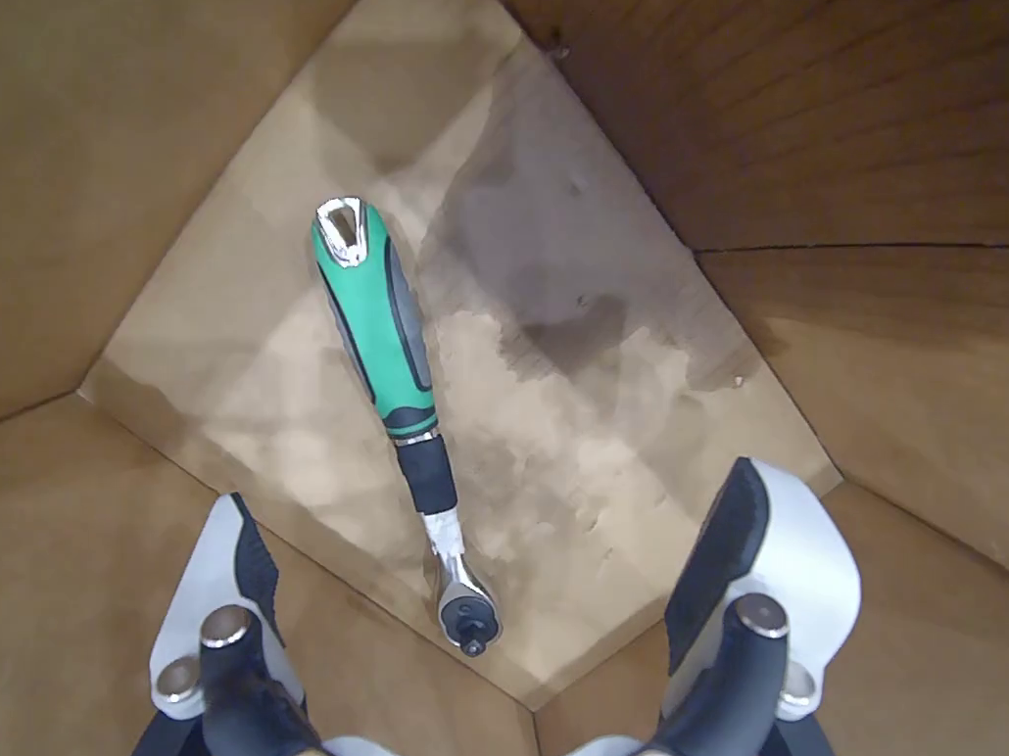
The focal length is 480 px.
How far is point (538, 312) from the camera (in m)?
0.194
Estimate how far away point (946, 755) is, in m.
0.143
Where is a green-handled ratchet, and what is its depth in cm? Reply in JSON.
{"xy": [356, 255], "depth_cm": 15.7}
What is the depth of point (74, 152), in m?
0.101
